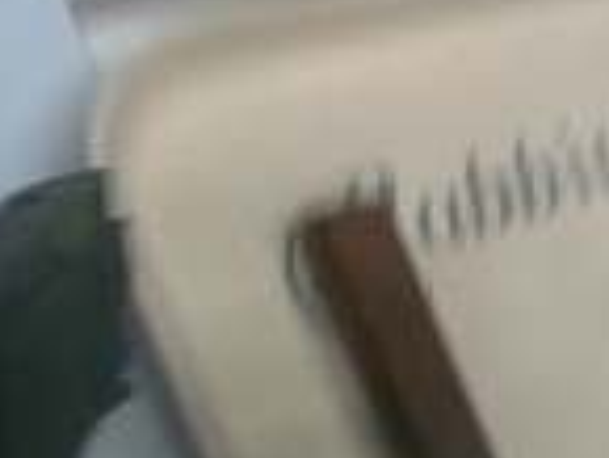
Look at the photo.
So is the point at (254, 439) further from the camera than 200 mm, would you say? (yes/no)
no

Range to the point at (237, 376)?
154 mm from the camera.

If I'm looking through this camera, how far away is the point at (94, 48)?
Close to 180 mm.

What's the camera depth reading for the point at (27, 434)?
Somewhere near 72 mm.

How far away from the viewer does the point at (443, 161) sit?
Looks like 188 mm.

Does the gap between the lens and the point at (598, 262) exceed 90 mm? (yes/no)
yes

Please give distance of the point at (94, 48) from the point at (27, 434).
About 121 mm apart.

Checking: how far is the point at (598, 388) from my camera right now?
Its depth is about 173 mm.

